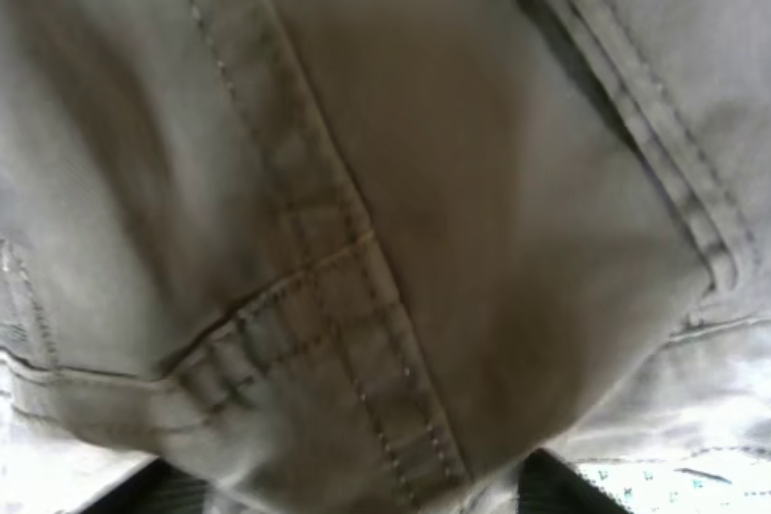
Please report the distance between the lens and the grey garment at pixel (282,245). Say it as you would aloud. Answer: Three inches.
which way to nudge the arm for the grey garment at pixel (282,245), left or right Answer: Left.
